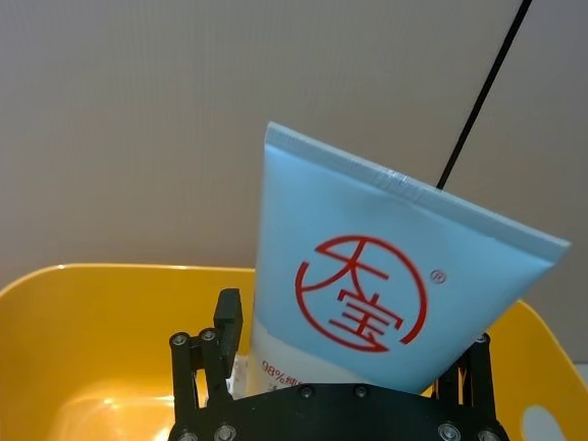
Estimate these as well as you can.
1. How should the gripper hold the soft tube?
Grip it gently so that it doesn't get squeezed hard enough to burst or leak.
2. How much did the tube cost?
The photo can't show that.
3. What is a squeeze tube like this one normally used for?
It normally holds a cream, gel or paste that is squeezed out when needed.
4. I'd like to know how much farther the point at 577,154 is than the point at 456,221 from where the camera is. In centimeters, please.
11
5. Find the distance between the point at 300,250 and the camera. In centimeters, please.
11
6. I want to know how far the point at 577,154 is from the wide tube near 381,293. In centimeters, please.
16
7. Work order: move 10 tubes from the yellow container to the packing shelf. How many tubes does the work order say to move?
10 tubes
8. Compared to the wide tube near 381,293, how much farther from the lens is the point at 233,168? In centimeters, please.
9
